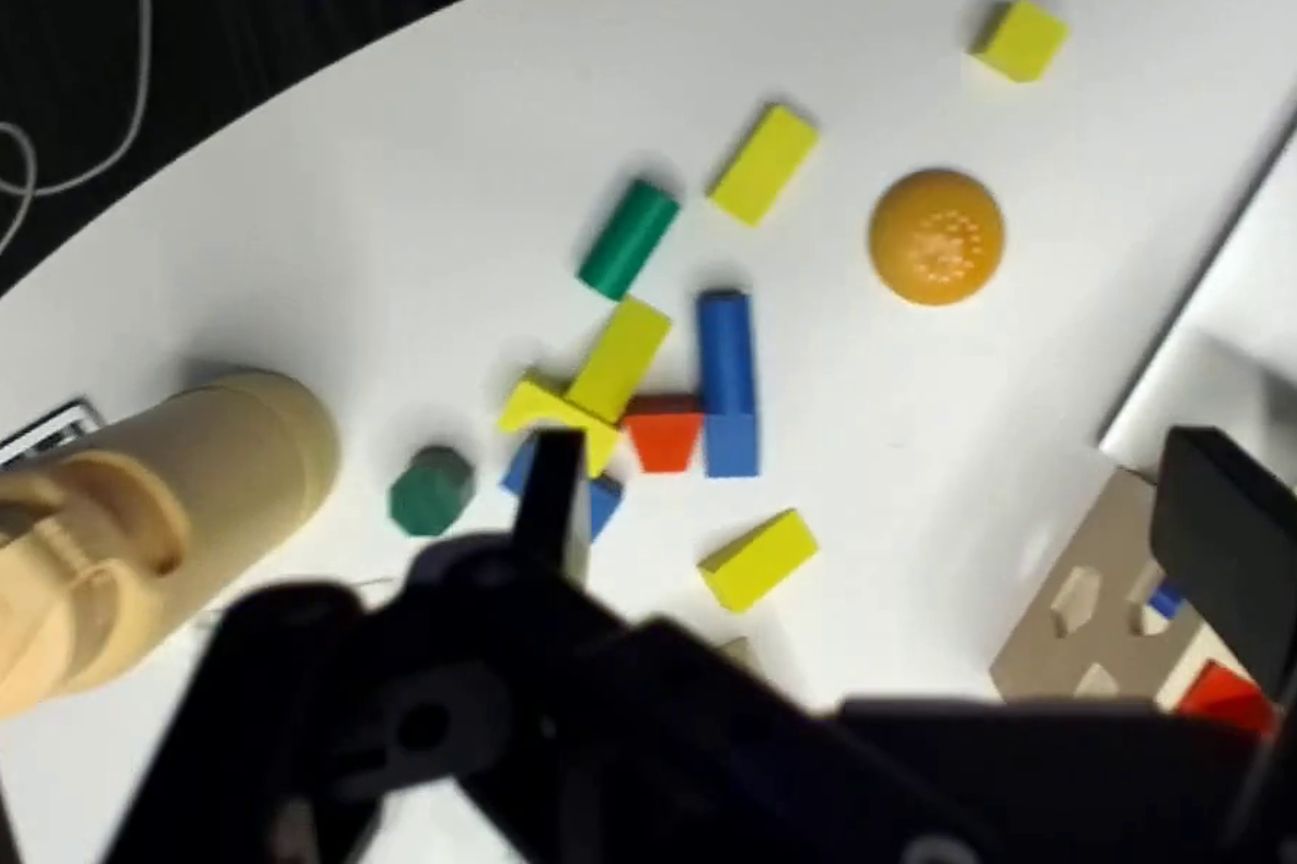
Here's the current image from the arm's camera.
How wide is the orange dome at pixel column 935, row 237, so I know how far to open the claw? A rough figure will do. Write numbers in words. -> Seven centimetres
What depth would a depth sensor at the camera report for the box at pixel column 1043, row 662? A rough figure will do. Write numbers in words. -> Fifty-five centimetres
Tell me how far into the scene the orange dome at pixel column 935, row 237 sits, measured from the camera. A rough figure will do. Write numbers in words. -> Fifty-four centimetres
